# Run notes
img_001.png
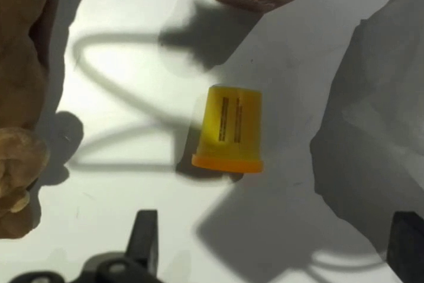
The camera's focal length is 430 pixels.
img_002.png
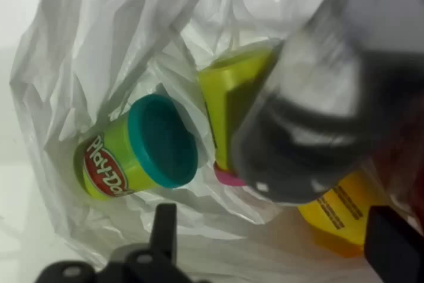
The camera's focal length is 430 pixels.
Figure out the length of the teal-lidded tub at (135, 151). 0.064 m.
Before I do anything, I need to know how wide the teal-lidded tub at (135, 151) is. 0.040 m.
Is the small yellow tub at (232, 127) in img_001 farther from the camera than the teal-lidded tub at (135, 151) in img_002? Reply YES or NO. YES.
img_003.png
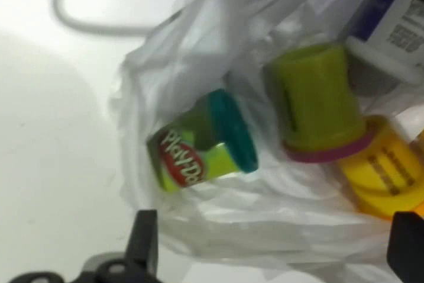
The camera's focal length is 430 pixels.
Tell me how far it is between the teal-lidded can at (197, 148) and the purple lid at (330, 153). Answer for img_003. 0.069 m.
